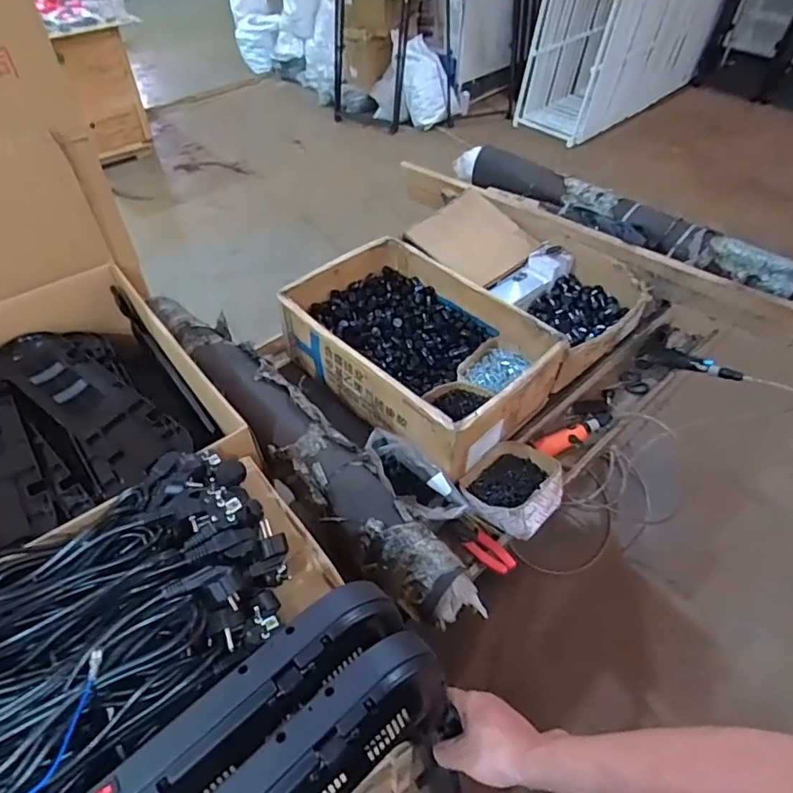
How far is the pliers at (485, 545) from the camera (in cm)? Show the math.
Edges: (454, 522), (510, 571)
Actual size parallel to the image plane ≈ 13.2 cm
Size in the image = √((510 - 454)² + (571 - 522)²) = 74 px
Focal length ≈ 540 px
Depth = focal length × actual size / size in the image = 540 × 13.2 / 74 = 96.3 cm
